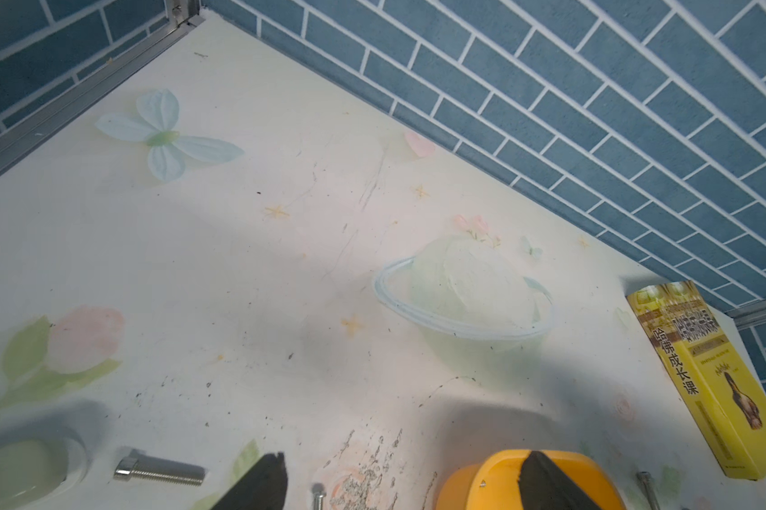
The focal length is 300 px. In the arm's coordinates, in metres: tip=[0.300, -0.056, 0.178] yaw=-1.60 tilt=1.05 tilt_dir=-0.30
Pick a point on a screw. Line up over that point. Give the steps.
Screw: pixel (142, 467)
Going straight down, the gripper lands at: (305, 465)
Gap right in the image ≈ -0.102 m
Gap up in the image ≈ -0.002 m
Image right, in the arm's axes = (cos(yaw), sin(yaw)) = (cos(-1.60), sin(-1.60)) = (-0.029, -1.000)
Image up, in the arm's axes = (-sin(yaw), cos(yaw)) = (1.000, -0.029)
Move = gap right × image right + gap up × image up = -0.102 × (-0.029, -1.000) + (-0.002) × (1.000, -0.029) = (0.001, 0.102) m
New position = tip + move = (0.300, -0.056) + (0.001, 0.102) = (0.301, 0.046) m
Distance to move = √(0.001² + 0.102²) = 0.102 m
Already lined up (within 0.02 m)? 0.102 ≥ 0.02, so no
